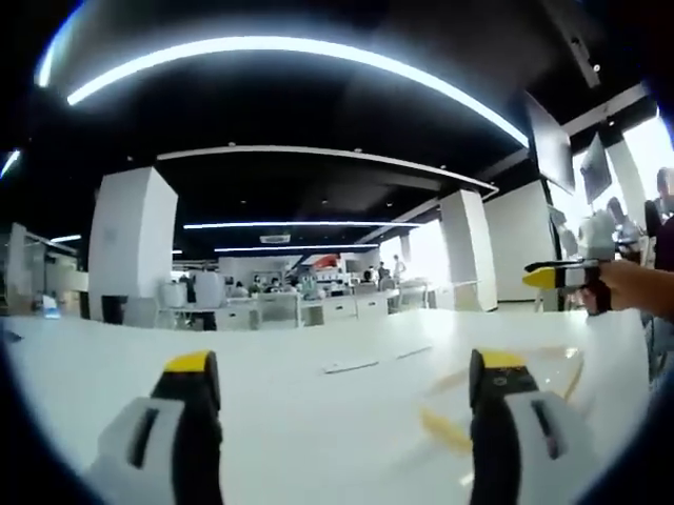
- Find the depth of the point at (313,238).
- 5.63 m
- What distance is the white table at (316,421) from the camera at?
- 0.25 m
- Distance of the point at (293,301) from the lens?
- 2.25 m
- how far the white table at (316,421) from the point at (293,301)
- 2.07 m
